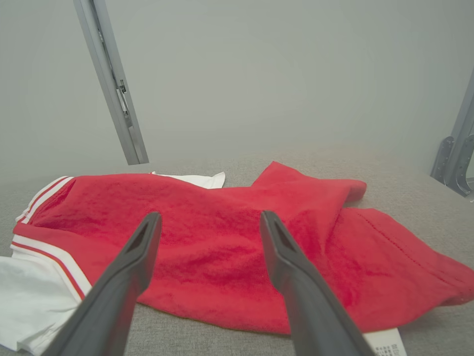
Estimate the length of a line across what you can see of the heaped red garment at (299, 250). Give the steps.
Physical size ~ 40.9 cm
Opposite edges: (19, 220), (470, 269)
Size in the image = sqrt((470 - 19)**2 + (269 - 220)**2) = 454 px
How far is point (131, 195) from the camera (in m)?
0.267
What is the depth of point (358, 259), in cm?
18.1
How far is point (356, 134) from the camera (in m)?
0.723
